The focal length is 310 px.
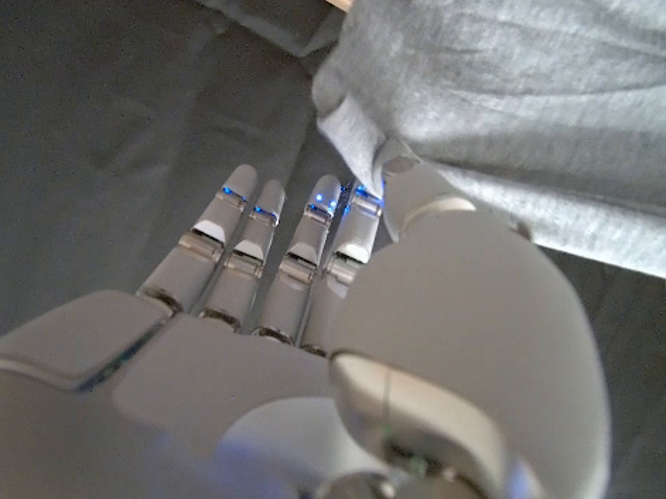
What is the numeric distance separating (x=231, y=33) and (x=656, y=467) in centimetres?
63.7

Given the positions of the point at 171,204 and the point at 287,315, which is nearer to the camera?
the point at 287,315

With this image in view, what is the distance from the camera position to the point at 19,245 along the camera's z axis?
0.877 ft

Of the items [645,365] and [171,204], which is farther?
[645,365]

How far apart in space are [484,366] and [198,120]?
0.982 feet

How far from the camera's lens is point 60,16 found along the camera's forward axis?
24.8cm

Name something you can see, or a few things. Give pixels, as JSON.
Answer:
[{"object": "fabric", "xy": [557, 94]}]

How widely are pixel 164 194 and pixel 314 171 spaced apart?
0.14 metres

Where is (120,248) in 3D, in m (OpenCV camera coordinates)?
(-0.207, -0.001, 0.281)

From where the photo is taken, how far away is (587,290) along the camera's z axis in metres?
0.36

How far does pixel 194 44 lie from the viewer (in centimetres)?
26.8

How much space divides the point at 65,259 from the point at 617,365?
588mm

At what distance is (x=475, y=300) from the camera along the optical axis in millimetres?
52

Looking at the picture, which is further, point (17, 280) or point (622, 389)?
point (622, 389)

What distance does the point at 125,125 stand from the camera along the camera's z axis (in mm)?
267

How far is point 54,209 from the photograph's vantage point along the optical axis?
0.878 ft

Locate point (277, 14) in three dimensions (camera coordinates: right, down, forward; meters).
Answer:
(-0.050, -0.190, 0.276)

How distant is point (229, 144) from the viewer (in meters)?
0.28
